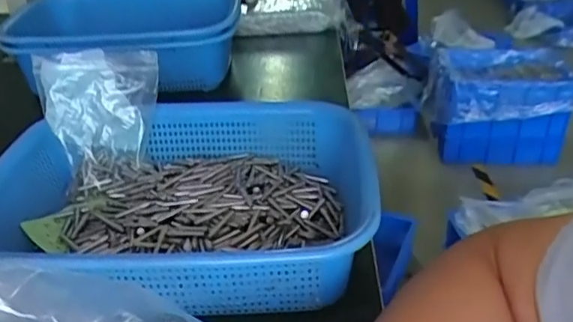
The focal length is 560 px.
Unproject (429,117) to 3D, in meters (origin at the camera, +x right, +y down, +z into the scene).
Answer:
(0.574, -0.173, 2.245)

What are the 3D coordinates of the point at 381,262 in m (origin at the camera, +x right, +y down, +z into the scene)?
(0.274, 0.294, 1.615)

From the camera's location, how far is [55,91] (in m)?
0.471

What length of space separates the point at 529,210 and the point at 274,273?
4.058ft

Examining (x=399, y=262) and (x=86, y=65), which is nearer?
(x=86, y=65)

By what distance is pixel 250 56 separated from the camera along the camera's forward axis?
0.907 metres

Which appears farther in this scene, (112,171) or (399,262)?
(399,262)

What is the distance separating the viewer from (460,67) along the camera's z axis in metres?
1.904

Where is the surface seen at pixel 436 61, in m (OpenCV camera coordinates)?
(0.575, -0.380, 2.137)

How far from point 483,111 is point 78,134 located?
5.233ft

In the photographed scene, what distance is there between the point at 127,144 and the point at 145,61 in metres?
0.077

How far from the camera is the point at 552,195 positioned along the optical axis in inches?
54.73

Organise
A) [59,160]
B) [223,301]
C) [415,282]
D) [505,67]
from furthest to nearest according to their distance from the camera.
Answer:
[505,67]
[59,160]
[223,301]
[415,282]

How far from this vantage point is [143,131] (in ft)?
1.682

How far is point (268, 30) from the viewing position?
0.976 m

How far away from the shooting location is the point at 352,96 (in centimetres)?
254.5

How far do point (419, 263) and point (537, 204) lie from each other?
39.7 centimetres

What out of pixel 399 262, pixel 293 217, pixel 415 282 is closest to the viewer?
pixel 415 282

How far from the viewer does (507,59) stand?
6.203 ft

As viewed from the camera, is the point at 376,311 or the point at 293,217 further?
the point at 293,217

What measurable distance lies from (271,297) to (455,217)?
110.0 centimetres

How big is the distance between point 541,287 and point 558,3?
85.58 inches

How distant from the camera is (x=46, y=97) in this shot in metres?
0.476
